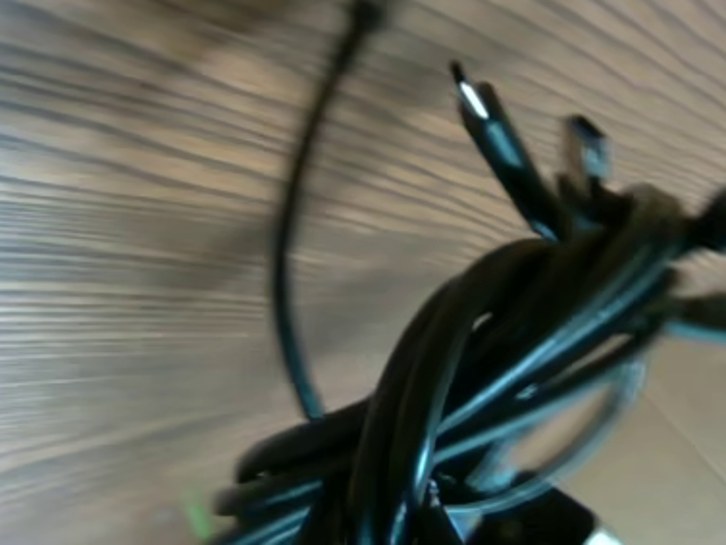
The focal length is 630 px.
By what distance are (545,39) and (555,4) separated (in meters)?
0.01

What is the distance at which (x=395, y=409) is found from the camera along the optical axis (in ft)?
0.29

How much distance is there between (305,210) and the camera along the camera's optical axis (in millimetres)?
222

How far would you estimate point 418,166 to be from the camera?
0.24 m

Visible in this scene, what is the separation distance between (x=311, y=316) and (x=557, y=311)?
0.600ft

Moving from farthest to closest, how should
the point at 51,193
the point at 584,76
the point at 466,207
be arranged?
the point at 466,207
the point at 584,76
the point at 51,193

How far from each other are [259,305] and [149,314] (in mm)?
45

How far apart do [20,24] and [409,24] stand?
0.339ft

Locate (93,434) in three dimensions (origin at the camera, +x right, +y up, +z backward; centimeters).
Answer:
(-10.6, -6.4, -24.9)

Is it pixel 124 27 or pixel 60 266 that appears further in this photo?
pixel 60 266

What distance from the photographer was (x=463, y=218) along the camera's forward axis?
28.7cm

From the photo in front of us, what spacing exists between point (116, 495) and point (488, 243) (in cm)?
21.8

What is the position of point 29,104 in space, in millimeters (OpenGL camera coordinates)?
(-75, 37, -144)

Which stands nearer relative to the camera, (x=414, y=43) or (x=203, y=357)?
(x=414, y=43)

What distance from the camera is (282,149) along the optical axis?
7.70 inches

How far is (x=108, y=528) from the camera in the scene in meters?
0.31

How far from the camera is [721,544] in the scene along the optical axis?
71.0cm

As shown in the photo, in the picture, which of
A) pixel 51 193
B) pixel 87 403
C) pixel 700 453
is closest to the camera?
pixel 51 193

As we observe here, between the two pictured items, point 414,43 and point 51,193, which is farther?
point 414,43

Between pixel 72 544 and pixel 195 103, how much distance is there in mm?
245

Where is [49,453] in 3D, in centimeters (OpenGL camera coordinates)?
(-12.0, -7.0, -24.1)

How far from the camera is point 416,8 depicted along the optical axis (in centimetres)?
18.5

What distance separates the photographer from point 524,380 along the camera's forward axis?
0.333 ft
